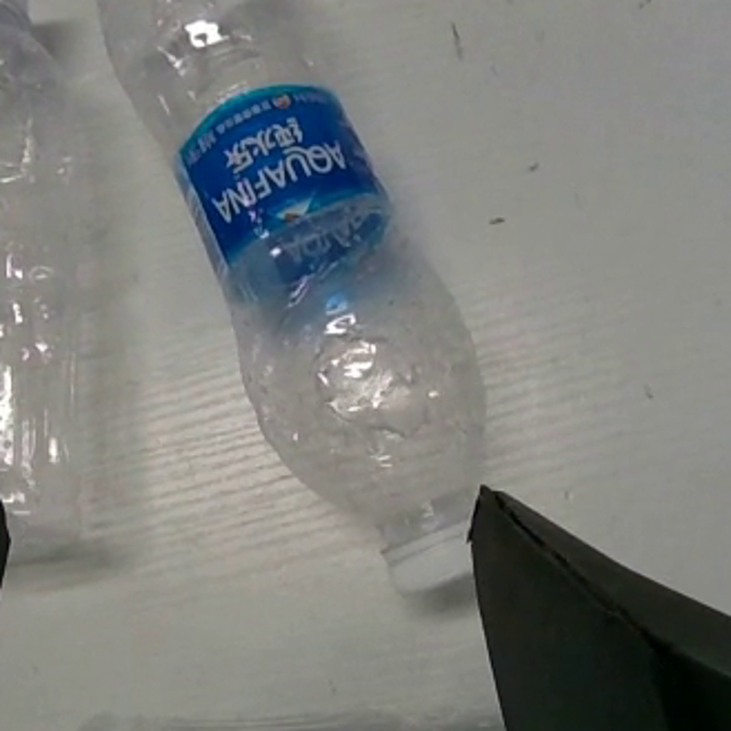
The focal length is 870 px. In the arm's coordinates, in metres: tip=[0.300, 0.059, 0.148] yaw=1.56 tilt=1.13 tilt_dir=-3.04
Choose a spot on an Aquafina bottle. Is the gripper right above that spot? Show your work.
Aquafina bottle: at (314, 281)
Going straight down, the gripper lands at: (348, 560)
Error right in the image ≈ -0.001 m
Error up in the image ≈ 0.072 m
Image right, in the arm's axes = (cos(yaw), sin(yaw)) = (cos(1.56), sin(1.56)) = (0.011, 1.000)
Image up, in the arm's axes = (-sin(yaw), cos(yaw)) = (-1.000, 0.011)
Move = error right × image right + error up × image up = -0.001 × (0.011, 1.000) + 0.072 × (-1.000, 0.011) = (-0.072, 0.000) m
Goal = tip + move = (0.300, 0.059) + (-0.072, 0.000) = (0.228, 0.059) m
Distance to move = √((-0.072)² + 0.000²) = 0.072 m
Lined up (within 0.02 m)? 0.072 ≥ 0.02, so no
